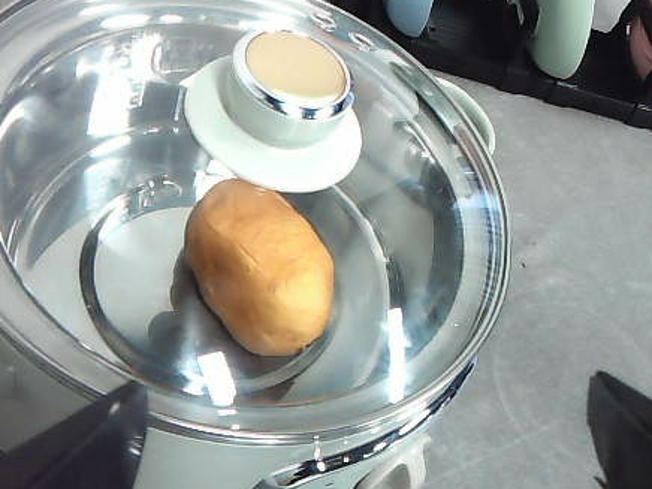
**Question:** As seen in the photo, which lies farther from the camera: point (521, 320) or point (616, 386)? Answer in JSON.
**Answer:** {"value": "point (521, 320)"}

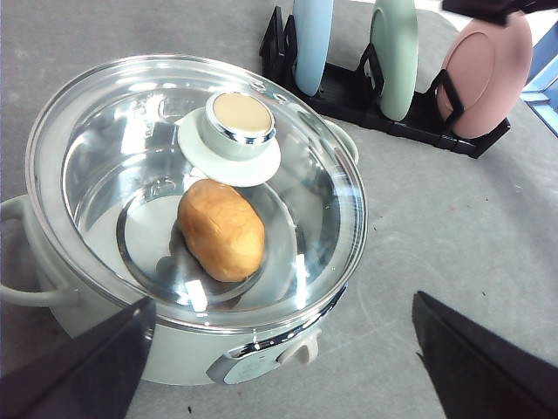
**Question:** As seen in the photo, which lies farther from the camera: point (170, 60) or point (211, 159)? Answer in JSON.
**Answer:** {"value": "point (170, 60)"}

